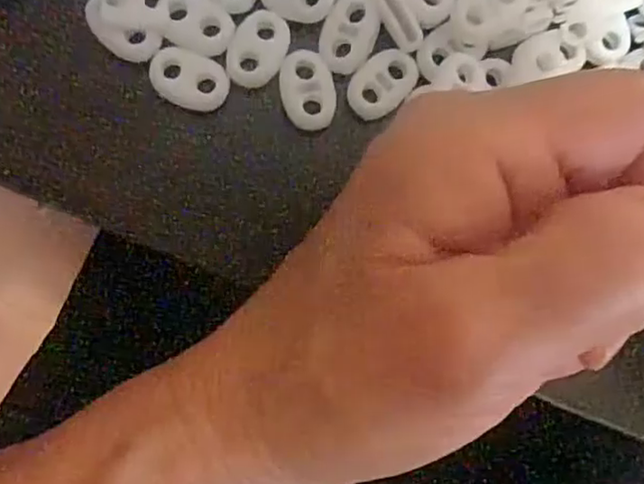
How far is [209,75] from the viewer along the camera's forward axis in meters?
0.177

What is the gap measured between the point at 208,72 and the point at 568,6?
0.105 metres

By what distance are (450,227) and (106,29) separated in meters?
0.116

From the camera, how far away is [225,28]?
17.7cm

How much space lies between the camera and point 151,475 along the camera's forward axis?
131mm

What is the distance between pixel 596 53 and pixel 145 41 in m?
0.131

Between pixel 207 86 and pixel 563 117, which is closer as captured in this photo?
pixel 563 117

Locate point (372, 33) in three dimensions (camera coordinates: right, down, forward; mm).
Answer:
(14, -59, 178)

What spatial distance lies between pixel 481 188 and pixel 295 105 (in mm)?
82

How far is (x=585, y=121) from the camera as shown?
0.379 feet

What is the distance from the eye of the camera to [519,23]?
0.179 meters

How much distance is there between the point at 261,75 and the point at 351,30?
28mm

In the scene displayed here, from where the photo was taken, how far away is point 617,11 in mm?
186

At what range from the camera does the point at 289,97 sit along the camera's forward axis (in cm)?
17.8

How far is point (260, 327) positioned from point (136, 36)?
0.092 metres

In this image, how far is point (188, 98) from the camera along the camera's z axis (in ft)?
0.578

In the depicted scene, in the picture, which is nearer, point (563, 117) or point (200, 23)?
point (563, 117)

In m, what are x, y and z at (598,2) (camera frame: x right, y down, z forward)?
(0.080, -0.069, 0.184)

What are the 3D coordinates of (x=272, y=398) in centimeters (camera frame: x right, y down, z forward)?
(-1.0, 3.3, 13.3)

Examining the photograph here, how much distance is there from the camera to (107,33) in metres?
0.173

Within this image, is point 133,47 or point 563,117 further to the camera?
point 133,47
